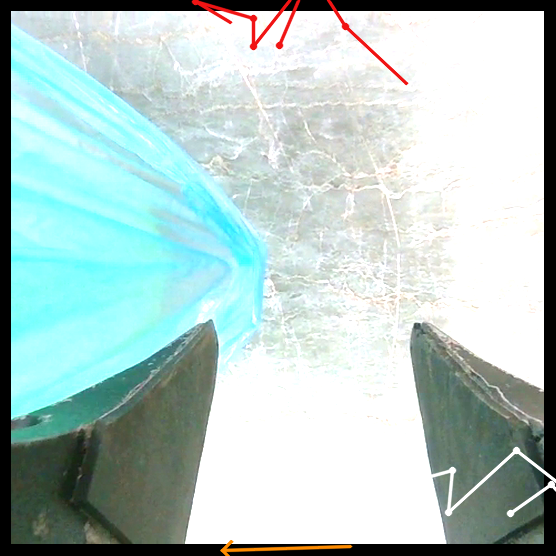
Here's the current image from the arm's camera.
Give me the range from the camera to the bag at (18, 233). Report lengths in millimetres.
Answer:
245
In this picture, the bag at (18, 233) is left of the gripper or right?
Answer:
left
